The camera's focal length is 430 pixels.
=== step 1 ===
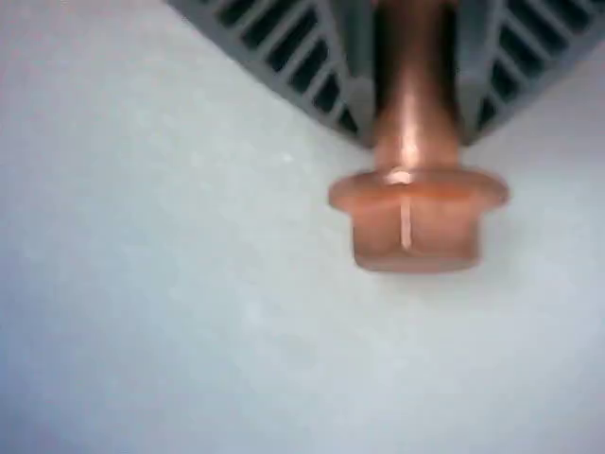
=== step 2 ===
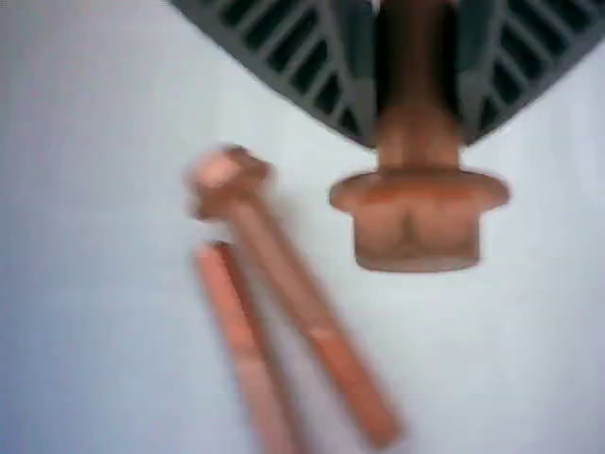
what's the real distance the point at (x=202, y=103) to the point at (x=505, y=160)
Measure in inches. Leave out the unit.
6.9
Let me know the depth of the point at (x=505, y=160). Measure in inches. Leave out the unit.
9.6
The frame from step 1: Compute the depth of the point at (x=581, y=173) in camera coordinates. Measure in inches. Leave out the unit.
5.3
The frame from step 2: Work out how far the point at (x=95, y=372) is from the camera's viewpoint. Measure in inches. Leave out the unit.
10.4
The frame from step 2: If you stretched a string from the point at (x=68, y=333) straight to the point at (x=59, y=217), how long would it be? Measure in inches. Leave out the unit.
2.8
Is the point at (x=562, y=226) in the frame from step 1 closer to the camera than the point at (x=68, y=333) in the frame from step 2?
yes
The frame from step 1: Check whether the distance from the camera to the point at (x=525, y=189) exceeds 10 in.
no
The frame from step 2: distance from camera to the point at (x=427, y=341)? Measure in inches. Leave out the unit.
10.2
